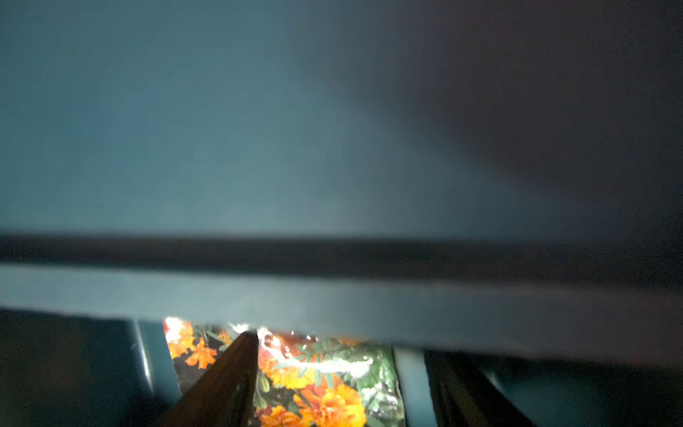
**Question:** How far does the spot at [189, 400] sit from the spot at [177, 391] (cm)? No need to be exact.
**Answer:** 10

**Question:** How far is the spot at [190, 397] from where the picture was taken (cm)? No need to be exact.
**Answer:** 6

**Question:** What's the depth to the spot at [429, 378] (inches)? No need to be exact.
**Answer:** 4

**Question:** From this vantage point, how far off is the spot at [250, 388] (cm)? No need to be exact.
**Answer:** 9

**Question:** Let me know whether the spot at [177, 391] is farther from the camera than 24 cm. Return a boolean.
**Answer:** false

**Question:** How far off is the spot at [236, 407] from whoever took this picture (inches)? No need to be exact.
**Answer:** 3

